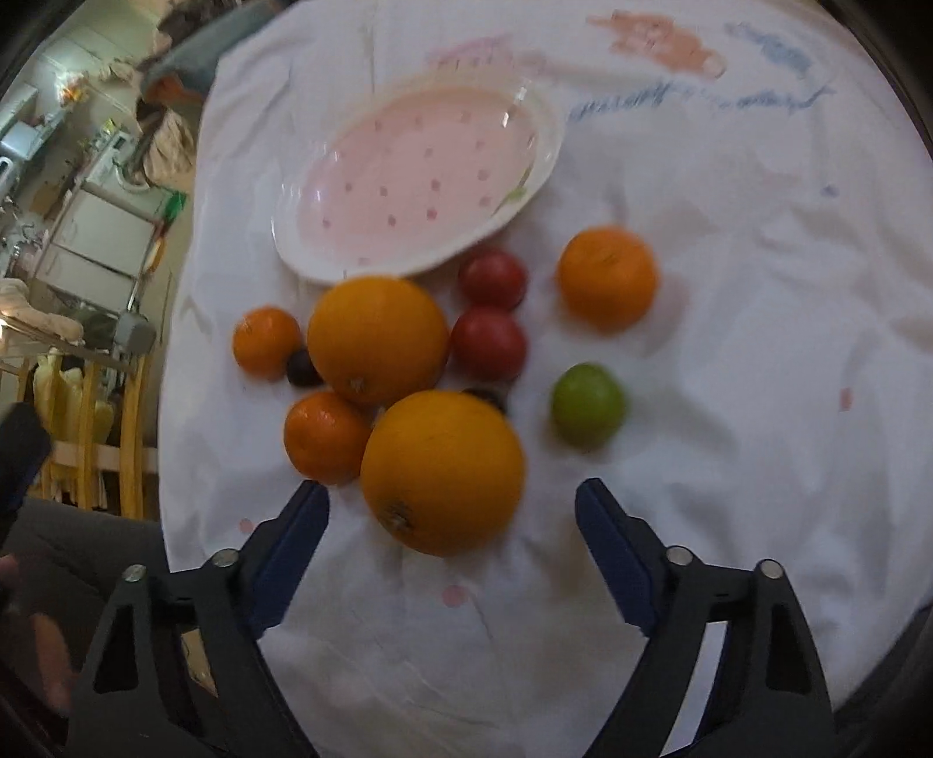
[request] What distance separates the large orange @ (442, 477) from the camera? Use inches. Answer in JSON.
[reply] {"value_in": 3.8}
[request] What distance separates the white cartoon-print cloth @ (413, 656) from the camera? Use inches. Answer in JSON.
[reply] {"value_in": 4.7}
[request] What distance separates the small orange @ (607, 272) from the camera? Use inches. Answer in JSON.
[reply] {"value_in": 4.8}
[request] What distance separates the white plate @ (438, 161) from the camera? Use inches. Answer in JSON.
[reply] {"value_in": 8.1}
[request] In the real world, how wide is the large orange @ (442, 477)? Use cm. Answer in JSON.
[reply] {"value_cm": 5.0}
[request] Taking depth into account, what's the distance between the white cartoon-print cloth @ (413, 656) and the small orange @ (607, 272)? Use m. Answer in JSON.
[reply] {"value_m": 0.174}
